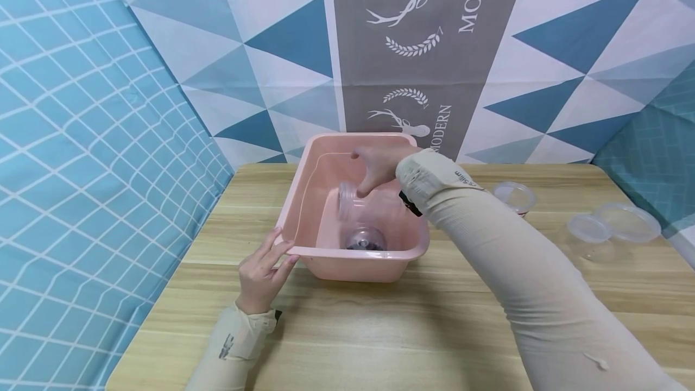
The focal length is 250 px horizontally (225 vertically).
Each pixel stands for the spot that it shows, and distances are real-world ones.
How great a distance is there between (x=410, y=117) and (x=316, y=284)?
464 millimetres

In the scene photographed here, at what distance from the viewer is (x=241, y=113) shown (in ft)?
2.05

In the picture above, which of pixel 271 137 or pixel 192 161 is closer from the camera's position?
pixel 192 161

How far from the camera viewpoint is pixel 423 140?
64.9 cm

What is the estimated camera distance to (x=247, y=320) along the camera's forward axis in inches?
13.26

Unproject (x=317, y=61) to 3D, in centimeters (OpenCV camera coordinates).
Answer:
(-7.2, -30.2, 51.2)

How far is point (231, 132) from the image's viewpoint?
683mm

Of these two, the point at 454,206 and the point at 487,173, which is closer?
the point at 454,206

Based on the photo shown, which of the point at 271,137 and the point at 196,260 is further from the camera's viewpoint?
the point at 271,137

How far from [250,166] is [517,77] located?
713mm

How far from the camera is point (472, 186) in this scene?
25.3 cm

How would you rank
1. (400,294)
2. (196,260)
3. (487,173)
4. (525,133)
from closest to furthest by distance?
(400,294), (196,260), (525,133), (487,173)

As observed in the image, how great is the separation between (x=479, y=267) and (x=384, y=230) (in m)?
0.34

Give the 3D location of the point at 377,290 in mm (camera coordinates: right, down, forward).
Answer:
(45, 200, 476)

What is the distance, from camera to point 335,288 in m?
0.48

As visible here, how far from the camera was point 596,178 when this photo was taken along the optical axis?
0.64 metres

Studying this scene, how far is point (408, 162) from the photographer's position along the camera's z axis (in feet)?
0.89

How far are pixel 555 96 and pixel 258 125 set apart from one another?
0.70 meters

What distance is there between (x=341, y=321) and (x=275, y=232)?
0.22 m

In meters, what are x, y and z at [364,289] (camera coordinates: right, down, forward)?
(0.021, 0.199, 0.478)

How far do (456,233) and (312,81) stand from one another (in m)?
0.47

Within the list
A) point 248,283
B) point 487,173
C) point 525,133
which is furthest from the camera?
point 487,173

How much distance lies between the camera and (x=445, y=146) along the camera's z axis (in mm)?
660
